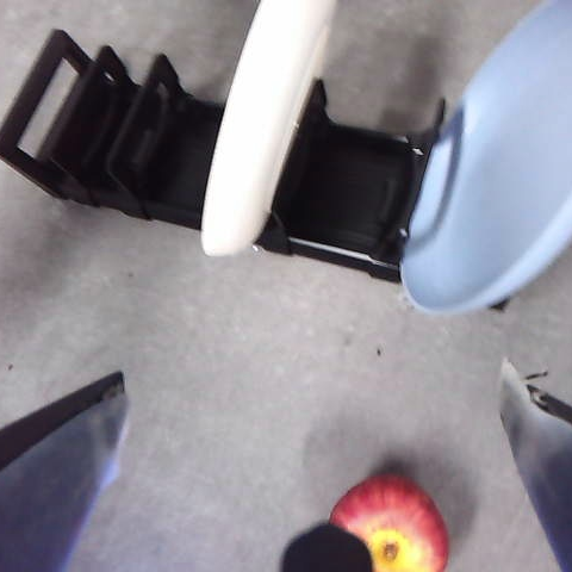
<question>Should the arm shift up or down, in the image from its camera, to be aimed at the apple?</question>
<answer>Down.</answer>
<question>Is the apple still farther away than 5 cm along the line the tool tip is pointing? Return a boolean.</question>
<answer>True</answer>
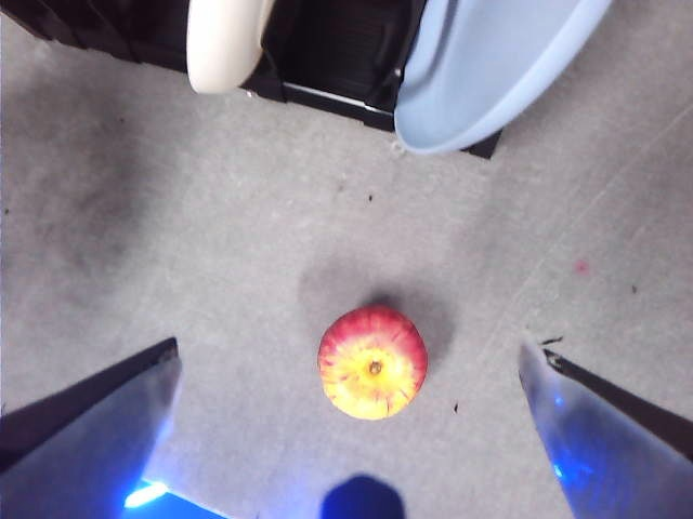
<question>Should the arm shift up or down, in the image from its camera, to be aimed at the apple?</question>
<answer>Down.</answer>
<question>Is the apple still farther away than 27 cm along the line the tool tip is pointing? Return a boolean.</question>
<answer>False</answer>
